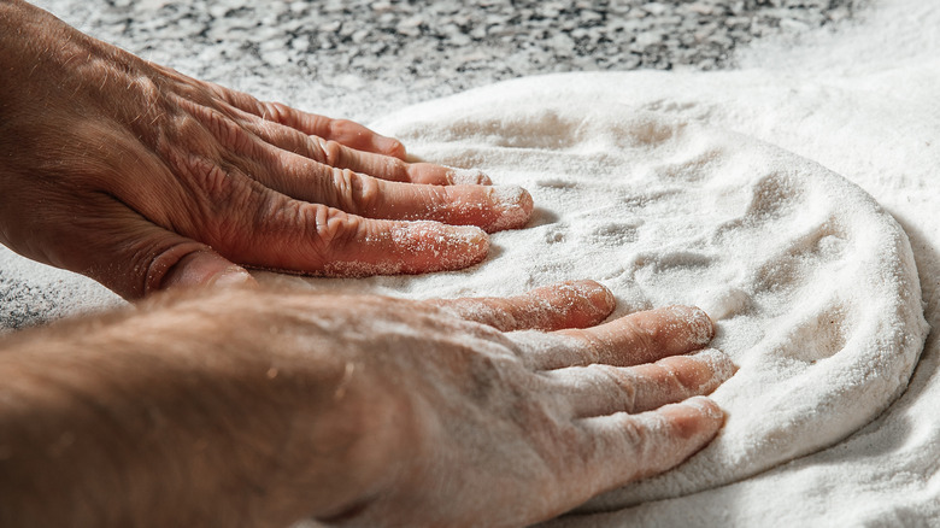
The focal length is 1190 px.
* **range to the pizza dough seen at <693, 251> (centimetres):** 42.0
